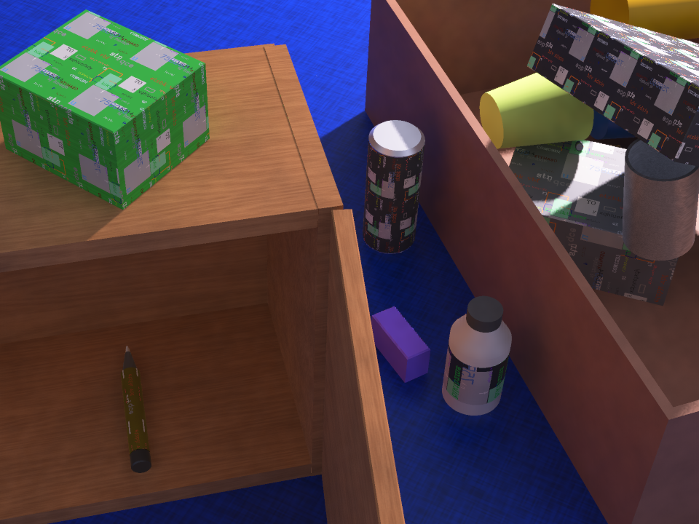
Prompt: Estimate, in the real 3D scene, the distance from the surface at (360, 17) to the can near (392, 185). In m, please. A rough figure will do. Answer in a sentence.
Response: The distance is about 0.43 m.

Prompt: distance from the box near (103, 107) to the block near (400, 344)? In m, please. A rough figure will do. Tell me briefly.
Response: 0.41 m or so.

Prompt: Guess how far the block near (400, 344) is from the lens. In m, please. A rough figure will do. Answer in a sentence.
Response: It's 1.10 m away.

